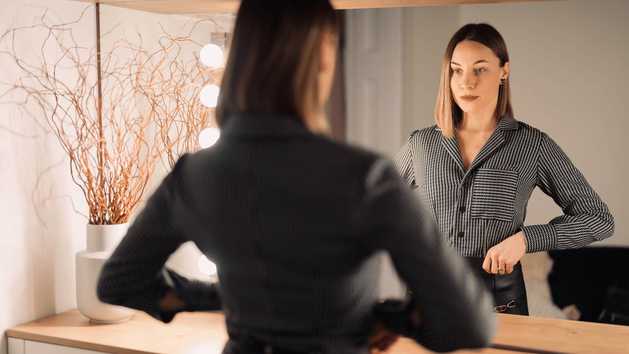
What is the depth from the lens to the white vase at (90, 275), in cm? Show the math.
Edges: (101, 224), (108, 323)
Real size across the view ≈ 25.4 cm
Apparent size = √((108 - 101)² + (323 - 224)²) = 99 px
Focal length ≈ 580 px
Depth = focal length × real size / apparent size = 580 × 25.4 / 99 = 148.8 cm
